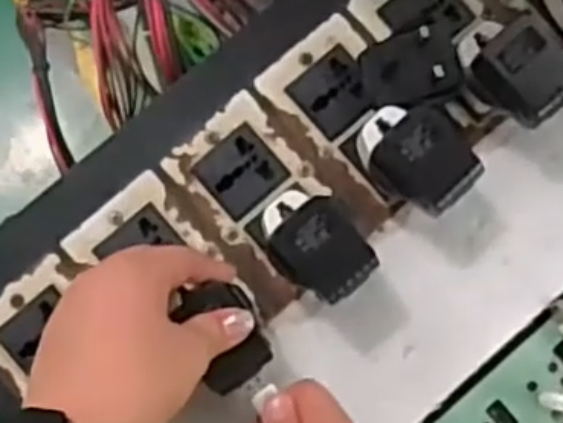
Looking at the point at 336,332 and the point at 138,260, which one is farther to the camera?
the point at 336,332

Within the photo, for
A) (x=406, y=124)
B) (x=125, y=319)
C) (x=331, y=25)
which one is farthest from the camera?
(x=331, y=25)

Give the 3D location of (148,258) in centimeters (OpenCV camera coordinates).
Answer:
(-6.1, 2.2, 43.0)

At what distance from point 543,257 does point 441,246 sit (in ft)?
0.189

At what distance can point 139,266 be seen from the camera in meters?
0.424

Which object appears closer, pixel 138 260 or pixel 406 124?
pixel 138 260

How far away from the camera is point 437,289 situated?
0.510 meters

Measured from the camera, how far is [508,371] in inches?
20.35

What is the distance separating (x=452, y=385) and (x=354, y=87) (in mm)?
174

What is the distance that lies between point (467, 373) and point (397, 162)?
12.6 centimetres

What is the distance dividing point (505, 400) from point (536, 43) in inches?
7.62

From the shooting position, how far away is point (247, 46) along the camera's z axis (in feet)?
1.767

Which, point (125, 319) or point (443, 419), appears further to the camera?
point (443, 419)

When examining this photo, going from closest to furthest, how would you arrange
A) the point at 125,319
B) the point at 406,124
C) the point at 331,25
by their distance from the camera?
the point at 125,319, the point at 406,124, the point at 331,25

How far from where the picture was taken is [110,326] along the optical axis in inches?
15.74

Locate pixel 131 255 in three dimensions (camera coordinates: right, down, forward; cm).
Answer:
(-6.9, 2.0, 42.8)

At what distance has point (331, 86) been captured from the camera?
52.7cm

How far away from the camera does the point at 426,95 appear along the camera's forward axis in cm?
50.3

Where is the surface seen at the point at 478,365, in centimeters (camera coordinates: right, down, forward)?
(10.8, 8.4, 51.0)

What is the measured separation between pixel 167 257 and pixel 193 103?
0.126 m

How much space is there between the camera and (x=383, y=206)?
20.49 inches

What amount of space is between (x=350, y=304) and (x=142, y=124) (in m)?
0.154

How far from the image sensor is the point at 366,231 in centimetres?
51.6
